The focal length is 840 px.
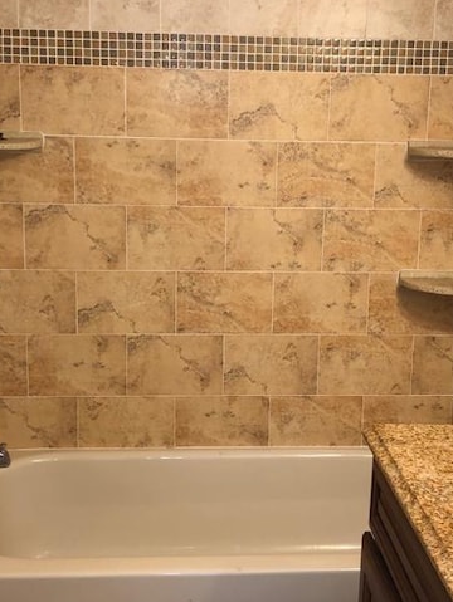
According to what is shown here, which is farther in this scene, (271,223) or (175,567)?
(271,223)

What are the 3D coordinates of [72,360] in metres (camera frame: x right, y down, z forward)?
(-0.52, 0.20, 2.82)

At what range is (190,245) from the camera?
275 cm

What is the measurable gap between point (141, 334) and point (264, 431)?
1.80ft

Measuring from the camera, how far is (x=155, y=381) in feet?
9.32

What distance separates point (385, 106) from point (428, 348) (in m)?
0.84

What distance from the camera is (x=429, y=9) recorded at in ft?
8.65

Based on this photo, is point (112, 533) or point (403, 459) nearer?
point (403, 459)

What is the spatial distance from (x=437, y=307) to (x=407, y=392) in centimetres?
32

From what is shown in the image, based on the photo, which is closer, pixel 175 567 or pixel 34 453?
pixel 175 567

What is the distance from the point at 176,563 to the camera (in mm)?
2165

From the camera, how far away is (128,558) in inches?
86.9

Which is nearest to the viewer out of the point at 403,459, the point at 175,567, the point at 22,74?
the point at 403,459

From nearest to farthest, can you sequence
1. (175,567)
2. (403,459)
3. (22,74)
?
1. (403,459)
2. (175,567)
3. (22,74)

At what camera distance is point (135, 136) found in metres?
2.66

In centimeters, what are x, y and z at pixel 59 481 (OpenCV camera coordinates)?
(-56, 61, 282)

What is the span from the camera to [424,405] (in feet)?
9.67

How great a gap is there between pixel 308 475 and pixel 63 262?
1101 mm

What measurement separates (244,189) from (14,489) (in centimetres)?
123

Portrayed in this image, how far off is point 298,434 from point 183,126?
1.13 metres

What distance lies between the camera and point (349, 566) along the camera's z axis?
7.05 ft

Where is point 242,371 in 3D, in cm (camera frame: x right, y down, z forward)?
(5, 24, 286)

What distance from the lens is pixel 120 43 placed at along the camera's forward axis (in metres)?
2.59
